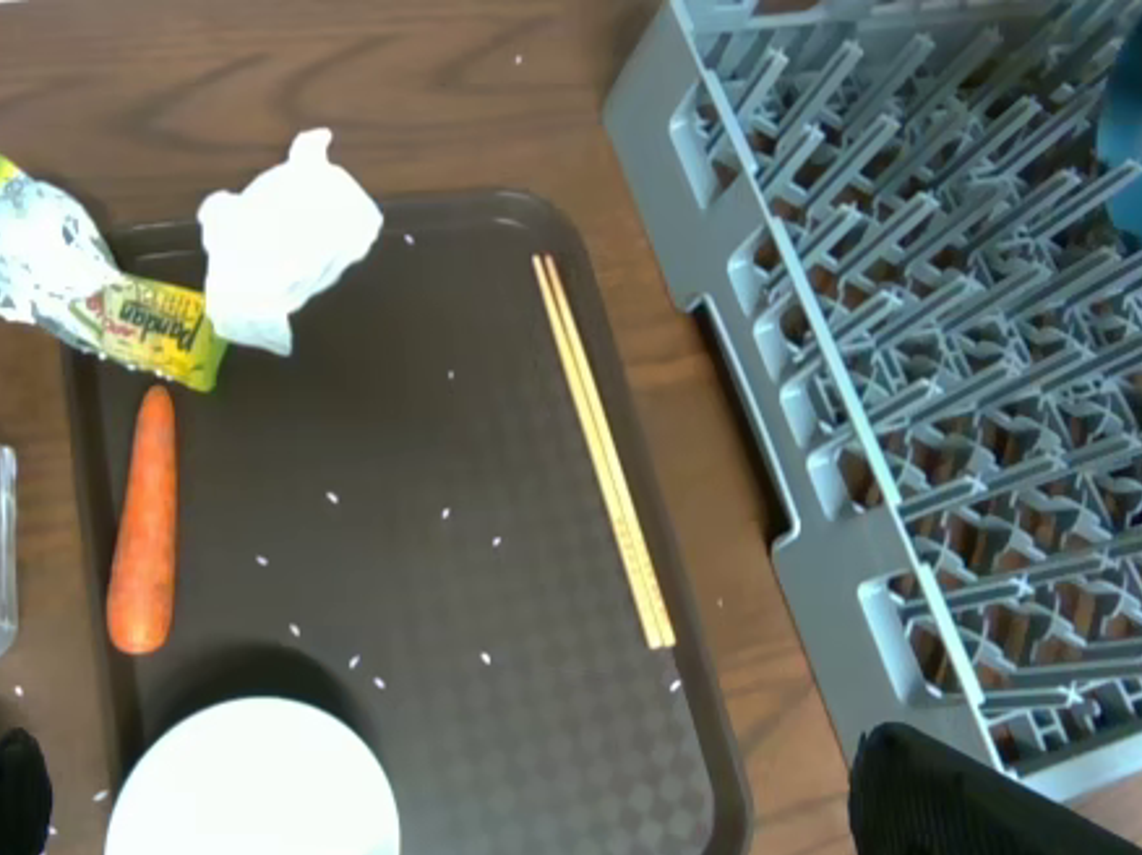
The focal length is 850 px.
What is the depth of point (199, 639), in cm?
41.5
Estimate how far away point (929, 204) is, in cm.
48.2
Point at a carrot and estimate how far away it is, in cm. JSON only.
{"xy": [142, 569], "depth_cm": 39.4}
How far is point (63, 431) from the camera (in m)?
0.43
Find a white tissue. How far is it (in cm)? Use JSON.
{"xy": [285, 233], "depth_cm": 46.6}
